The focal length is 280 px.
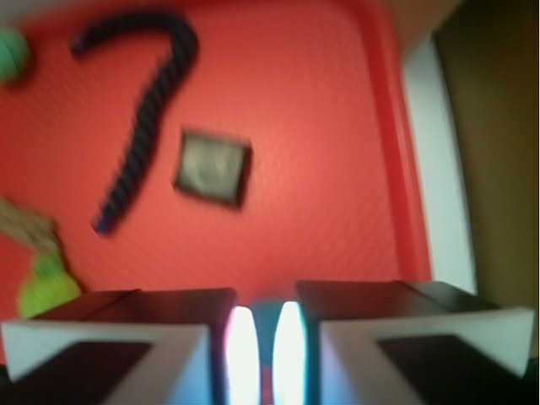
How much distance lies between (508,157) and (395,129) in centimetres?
7.3

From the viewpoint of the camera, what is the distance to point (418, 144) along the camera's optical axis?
0.630 feet

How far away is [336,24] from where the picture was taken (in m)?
0.193

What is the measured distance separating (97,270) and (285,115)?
0.552 ft

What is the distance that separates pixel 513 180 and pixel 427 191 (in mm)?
52

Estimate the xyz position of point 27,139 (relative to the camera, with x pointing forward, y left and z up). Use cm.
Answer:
(18.7, 16.5, 4.8)

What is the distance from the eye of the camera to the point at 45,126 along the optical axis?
18.8 centimetres

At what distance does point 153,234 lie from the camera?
18.8 centimetres

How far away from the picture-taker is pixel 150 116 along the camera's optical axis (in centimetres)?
18.9

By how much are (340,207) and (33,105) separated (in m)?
0.233

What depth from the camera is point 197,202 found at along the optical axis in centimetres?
19.0

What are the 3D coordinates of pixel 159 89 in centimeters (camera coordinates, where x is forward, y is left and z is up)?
(19.0, 6.8, 8.1)

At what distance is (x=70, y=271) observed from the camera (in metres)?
0.188

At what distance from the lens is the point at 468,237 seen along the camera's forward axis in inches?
7.64

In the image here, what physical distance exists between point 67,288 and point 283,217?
0.503ft

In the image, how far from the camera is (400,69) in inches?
7.13

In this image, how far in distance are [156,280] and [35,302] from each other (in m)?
0.080

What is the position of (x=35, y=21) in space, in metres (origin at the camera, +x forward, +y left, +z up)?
(0.185, 0.168, 0.140)
